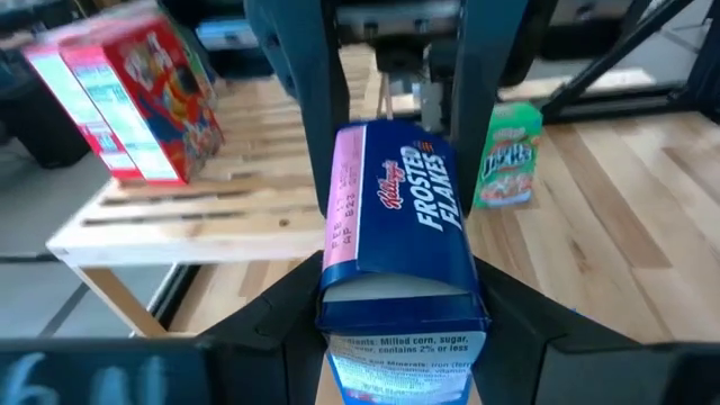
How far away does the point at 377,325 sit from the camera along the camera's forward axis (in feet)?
0.258

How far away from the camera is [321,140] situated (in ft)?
0.401

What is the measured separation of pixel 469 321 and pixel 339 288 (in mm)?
29

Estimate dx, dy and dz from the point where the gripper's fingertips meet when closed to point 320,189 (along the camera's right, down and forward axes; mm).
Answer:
(-25, -24, 14)

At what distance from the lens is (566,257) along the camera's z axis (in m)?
0.398

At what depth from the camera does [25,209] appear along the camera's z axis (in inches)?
95.24

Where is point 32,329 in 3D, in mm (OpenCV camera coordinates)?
(-1478, 552, 1613)

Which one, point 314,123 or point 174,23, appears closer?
point 314,123

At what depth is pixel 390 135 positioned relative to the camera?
0.107 metres

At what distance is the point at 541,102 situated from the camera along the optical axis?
0.597 metres

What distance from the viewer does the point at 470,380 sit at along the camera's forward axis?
0.305 feet

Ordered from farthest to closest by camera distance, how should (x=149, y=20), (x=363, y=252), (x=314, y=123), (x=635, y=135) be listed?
(x=635, y=135) > (x=149, y=20) > (x=314, y=123) > (x=363, y=252)

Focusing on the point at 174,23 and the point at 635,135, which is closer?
the point at 174,23

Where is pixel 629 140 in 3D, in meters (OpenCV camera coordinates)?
(0.398, -0.098, 0.538)

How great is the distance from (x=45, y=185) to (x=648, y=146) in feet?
11.381

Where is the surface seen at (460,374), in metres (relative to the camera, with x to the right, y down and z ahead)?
(0.025, 0.042, 0.091)

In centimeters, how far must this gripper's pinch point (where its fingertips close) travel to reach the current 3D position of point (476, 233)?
36.2

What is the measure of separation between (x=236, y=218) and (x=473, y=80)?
0.674 feet

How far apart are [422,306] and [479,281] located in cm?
1.5

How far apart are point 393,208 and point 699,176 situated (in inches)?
22.07

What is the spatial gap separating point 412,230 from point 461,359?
0.033 m

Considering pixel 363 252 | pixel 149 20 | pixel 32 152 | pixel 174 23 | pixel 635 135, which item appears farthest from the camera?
pixel 32 152

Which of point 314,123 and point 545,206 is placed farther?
point 545,206

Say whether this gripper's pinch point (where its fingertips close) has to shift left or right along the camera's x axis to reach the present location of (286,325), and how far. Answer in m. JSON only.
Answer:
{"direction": "left", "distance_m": 0.023}

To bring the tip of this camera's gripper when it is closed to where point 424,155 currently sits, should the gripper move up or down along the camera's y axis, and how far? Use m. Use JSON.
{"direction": "up", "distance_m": 0.033}

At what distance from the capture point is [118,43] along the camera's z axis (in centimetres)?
25.3

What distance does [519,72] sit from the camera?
0.149 metres
